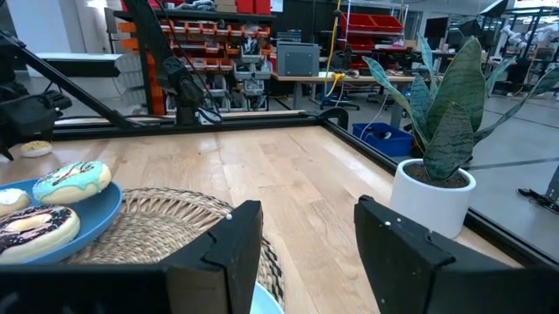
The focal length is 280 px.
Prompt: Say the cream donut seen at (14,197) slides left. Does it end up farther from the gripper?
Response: yes

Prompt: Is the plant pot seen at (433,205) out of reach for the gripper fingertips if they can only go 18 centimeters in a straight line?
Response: yes

